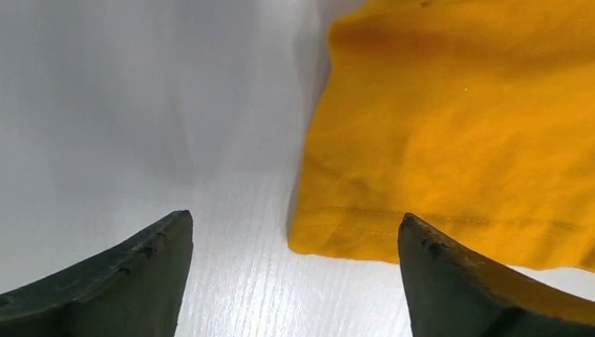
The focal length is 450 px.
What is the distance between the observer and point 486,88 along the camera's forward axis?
0.153m

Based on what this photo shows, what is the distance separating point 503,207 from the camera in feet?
0.574

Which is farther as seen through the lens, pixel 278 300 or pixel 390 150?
pixel 278 300

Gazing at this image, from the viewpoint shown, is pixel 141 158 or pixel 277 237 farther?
pixel 277 237

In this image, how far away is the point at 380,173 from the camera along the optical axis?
163 millimetres

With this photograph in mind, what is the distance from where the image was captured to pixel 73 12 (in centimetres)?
13.1

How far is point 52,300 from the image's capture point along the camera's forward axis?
7.6 cm

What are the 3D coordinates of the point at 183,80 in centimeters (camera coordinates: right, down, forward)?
(-3.6, -2.8, 14.3)

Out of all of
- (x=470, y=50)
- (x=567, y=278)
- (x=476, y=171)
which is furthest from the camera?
(x=567, y=278)

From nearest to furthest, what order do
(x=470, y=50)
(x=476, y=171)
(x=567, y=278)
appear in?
(x=470, y=50)
(x=476, y=171)
(x=567, y=278)

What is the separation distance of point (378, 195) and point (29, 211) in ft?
0.408

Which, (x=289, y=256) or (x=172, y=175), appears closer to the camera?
(x=172, y=175)

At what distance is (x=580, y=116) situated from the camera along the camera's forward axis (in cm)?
16.1

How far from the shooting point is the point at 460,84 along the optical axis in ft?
0.495

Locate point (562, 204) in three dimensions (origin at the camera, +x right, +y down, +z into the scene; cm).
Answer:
(10.5, 1.4, 17.7)

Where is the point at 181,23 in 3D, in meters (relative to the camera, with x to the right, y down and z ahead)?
(-0.035, -0.044, 0.135)

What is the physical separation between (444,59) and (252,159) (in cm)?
7.2

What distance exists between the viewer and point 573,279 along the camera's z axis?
0.652 ft

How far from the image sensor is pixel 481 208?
0.174 metres

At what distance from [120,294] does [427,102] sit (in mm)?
112

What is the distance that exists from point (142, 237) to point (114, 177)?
1.79 inches

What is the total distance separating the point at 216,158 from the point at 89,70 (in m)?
0.048

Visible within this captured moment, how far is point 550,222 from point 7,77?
20.2 cm
